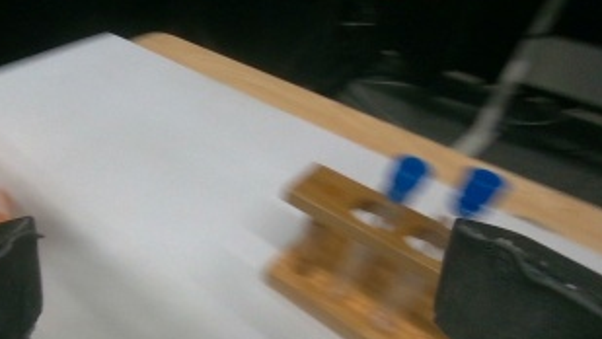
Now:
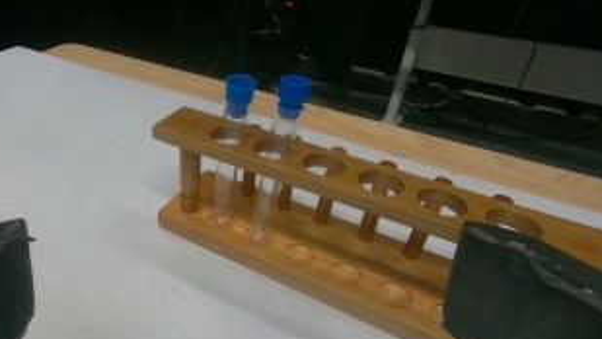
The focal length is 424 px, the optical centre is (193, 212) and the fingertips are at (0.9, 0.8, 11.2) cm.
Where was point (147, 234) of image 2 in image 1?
[249, 290]
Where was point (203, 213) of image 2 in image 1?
[318, 278]
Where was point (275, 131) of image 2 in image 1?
[442, 223]
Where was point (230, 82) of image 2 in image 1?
[402, 169]
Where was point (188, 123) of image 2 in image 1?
[326, 190]
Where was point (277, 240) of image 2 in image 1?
[406, 331]
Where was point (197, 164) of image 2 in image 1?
[325, 230]
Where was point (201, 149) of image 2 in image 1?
[338, 224]
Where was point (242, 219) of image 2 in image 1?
[365, 295]
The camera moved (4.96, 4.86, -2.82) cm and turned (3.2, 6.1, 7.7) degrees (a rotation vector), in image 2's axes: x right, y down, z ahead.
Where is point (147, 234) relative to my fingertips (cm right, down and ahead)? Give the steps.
In image 1: (249, 290)
Lens distortion: small
Without the rotation = (249, 290) rotated by (-3.2, -6.1, -7.7) degrees = (216, 309)
Shift in y = 309 - 234 = 75 px
Pixels from centre = 309 - 212 = 97 px
Depth = (focal length × move down - pixels from centre × move ahead) / shift = (424 × 4.86 - 97 × (-2.82)) / 75 = (2060.64 - (-273.54)) / 75 = 2334.18 / 75 = 31.1 cm
Right of the camera = (x - centre x) × depth / focal length = (147 - 193) × 31.1 / 424 = -3.4 cm
Down from the camera = (y - centre y) × depth / focal length = (234 - 212) × 31.1 / 424 = 1.6 cm
From the fingertips = (right, down, depth) - fingertips = (-3.4, 1.6, 31.1) - (0.9, 0.8, 11.2) = (-4.3, 0.8, 19.9) cm
Between the fingers? no
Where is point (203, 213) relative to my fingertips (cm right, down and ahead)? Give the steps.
In image 1: (318, 278)
Lens distortion: small
Without the rotation = (318, 278) rotated by (-3.2, -6.1, -7.7) degrees = (280, 286)
Shift in x = 280 - 203 = 77 px
Pixels from centre = 280 - 193 = 87 px
Depth = (focal length × move right - pixels from centre × move ahead) / shift = (424 × 4.96 - 87 × (-2.82)) / 77 = (2103.04 - (-245.34)) / 77 = 2348.38 / 77 = 30.5 cm
Right of the camera = (x - centre x) × depth / focal length = (203 - 193) × 30.5 / 424 = 0.7 cm
Down from the camera = (y - centre y) × depth / focal length = (213 - 212) × 30.5 / 424 = 0.1 cm
From the fingertips = (right, down, depth) - fingertips = (0.7, 0.1, 30.5) - (0.9, 0.8, 11.2) = (-0.2, -0.7, 19.3) cm
Between the fingers? no
